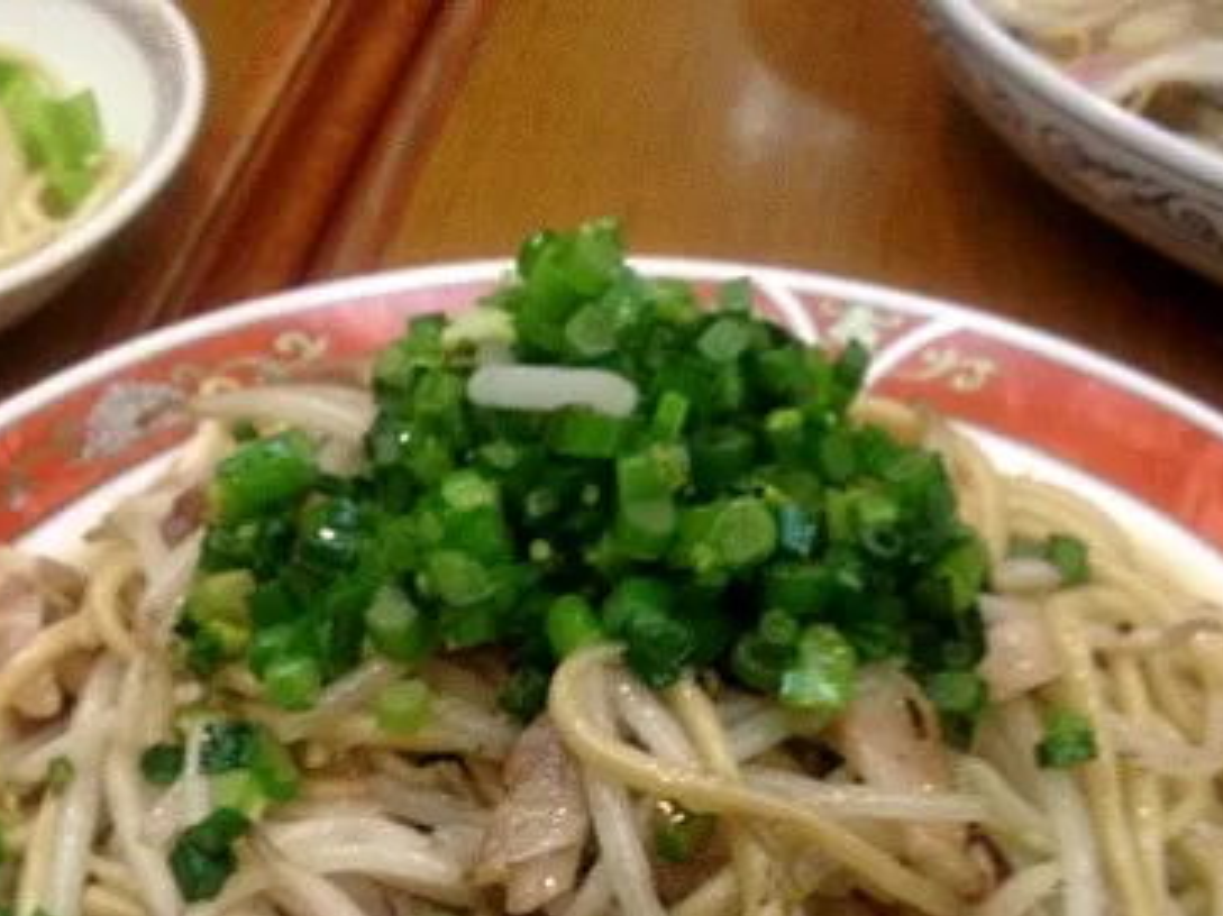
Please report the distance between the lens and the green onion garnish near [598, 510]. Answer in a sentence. Its depth is about 32.7 centimetres.
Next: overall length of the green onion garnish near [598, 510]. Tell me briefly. close to 10.0 centimetres
